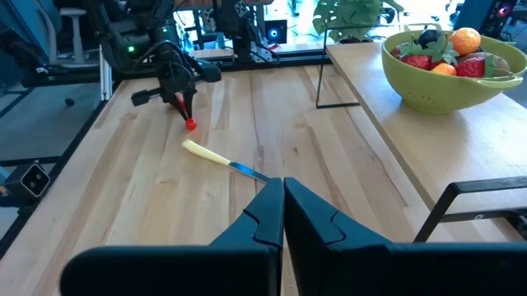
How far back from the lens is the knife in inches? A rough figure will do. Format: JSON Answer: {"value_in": 20}
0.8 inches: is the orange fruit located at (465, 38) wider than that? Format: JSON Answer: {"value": true}
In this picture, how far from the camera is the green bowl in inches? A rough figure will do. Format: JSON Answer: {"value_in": 11}
